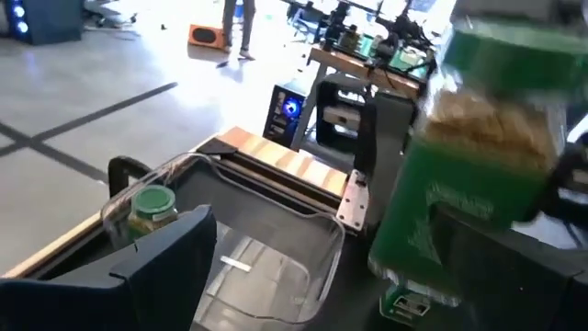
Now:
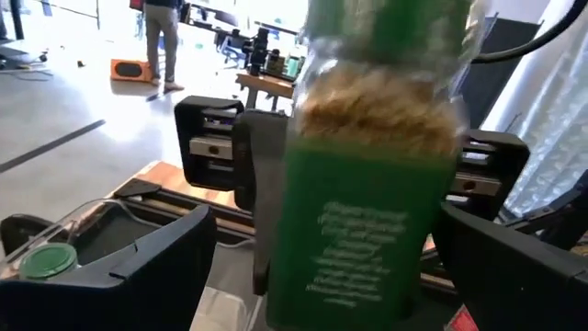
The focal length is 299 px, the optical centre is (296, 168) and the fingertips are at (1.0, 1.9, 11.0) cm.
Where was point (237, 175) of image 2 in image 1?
[359, 143]
